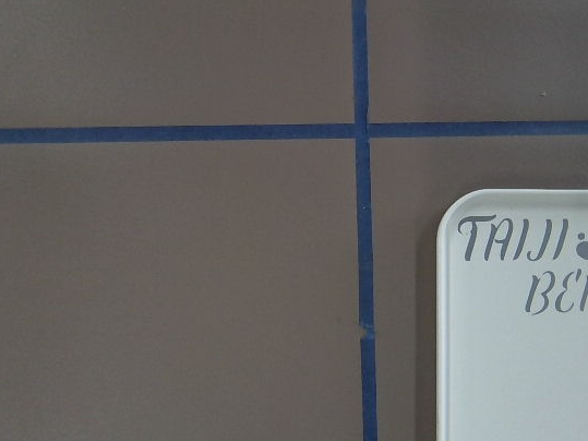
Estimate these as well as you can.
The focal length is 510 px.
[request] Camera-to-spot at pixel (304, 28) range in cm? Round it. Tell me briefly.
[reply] 35 cm or so.
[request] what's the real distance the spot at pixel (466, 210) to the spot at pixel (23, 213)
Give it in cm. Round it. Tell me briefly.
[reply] Close to 29 cm.
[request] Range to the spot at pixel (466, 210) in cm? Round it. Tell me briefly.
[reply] That's 34 cm.
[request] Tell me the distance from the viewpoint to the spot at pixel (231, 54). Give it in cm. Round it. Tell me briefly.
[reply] It's 34 cm away.
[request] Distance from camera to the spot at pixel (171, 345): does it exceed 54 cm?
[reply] No.
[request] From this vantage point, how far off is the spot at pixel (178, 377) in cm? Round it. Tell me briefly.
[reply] 34 cm, roughly.
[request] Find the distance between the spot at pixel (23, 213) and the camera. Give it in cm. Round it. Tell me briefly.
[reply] About 34 cm.
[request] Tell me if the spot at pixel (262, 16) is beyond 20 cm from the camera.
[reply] Yes.
